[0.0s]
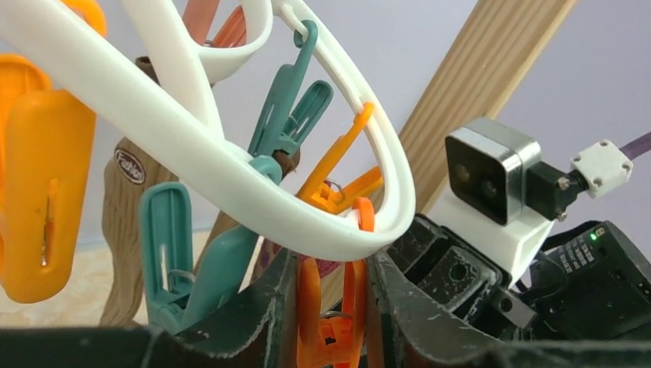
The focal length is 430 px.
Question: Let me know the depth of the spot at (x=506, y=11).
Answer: about 0.247 meters

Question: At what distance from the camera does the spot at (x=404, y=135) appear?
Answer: about 0.300 meters

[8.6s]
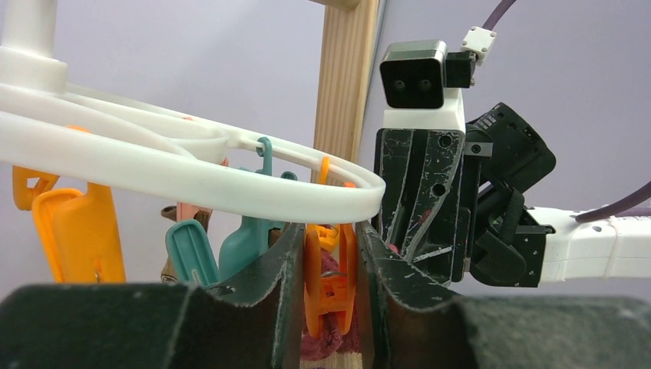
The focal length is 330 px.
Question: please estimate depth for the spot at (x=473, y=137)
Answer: about 0.225 meters

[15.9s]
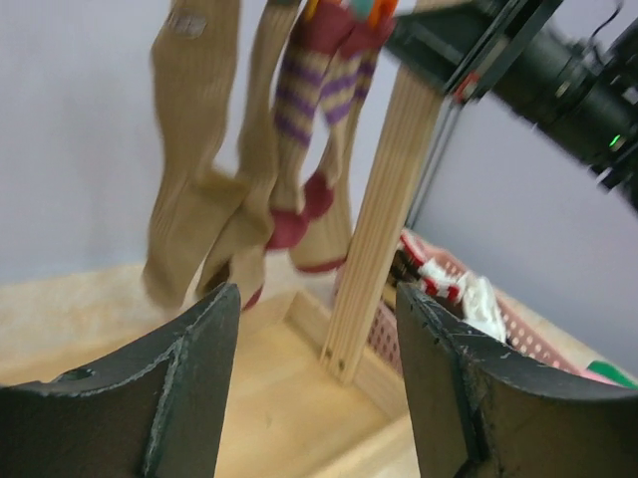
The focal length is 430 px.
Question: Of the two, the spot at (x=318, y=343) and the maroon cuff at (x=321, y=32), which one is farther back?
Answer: the spot at (x=318, y=343)

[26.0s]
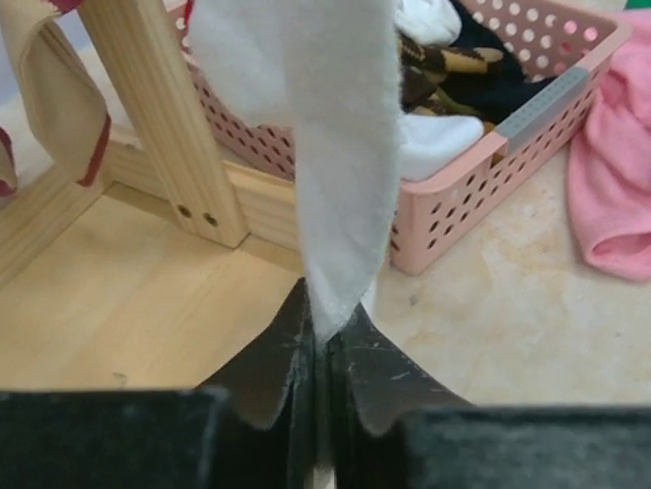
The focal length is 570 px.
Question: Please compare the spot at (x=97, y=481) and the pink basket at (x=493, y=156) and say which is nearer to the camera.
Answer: the spot at (x=97, y=481)

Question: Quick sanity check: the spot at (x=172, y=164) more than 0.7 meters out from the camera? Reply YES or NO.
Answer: NO

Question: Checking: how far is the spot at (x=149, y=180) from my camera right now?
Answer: about 0.393 meters

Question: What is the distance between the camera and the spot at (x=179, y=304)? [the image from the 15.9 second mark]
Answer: about 0.383 meters

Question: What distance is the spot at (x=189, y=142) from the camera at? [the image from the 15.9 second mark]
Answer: about 0.326 meters

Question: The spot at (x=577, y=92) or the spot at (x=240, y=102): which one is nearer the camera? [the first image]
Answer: the spot at (x=240, y=102)

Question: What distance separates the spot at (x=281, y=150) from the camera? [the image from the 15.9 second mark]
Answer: about 0.327 meters

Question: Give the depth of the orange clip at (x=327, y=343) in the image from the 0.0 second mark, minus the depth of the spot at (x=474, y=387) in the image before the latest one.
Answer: 0.053 meters

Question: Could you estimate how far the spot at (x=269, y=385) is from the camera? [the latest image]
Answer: about 0.083 meters

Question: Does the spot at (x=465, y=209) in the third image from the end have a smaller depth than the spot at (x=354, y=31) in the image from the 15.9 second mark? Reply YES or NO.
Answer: YES

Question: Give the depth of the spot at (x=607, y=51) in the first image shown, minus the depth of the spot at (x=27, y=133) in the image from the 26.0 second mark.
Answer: 0.164 meters

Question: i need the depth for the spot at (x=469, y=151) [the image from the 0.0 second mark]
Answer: about 0.202 meters

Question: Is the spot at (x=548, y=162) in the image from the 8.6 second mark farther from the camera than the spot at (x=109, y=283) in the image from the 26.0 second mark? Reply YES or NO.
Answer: NO

